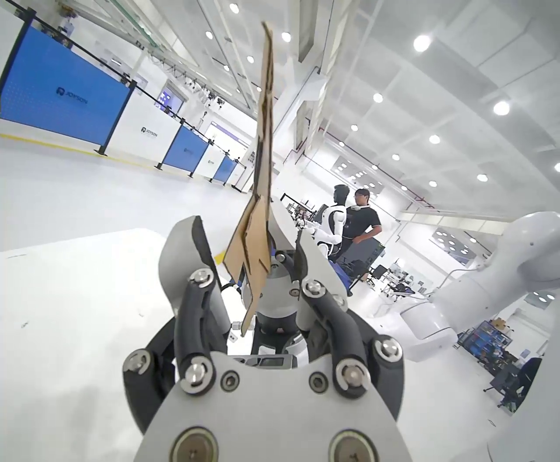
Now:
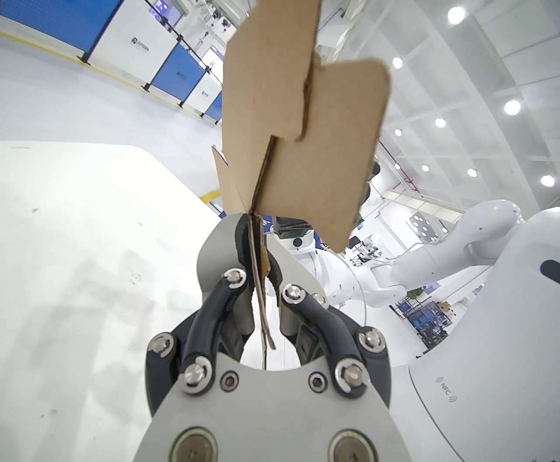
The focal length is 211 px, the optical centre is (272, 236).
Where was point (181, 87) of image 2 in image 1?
[189, 160]
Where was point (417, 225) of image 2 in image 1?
[442, 240]
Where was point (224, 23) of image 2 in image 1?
[219, 102]
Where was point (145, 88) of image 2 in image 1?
[158, 167]
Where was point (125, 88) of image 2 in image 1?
[139, 171]
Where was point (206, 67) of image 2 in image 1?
[209, 140]
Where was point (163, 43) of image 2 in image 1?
[168, 127]
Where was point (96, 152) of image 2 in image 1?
[99, 243]
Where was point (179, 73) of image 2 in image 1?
[185, 149]
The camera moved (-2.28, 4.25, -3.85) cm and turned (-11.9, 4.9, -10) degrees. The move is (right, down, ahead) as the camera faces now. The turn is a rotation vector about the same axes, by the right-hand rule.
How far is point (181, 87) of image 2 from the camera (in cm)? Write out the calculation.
Same point in image 1: (189, 160)
Lens distortion: too large to triangulate
Depth by eye ≈ 393.6 cm
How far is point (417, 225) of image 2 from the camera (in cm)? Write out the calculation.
Same point in image 1: (442, 240)
Lens distortion: too large to triangulate
Depth by eye ≈ 588.8 cm
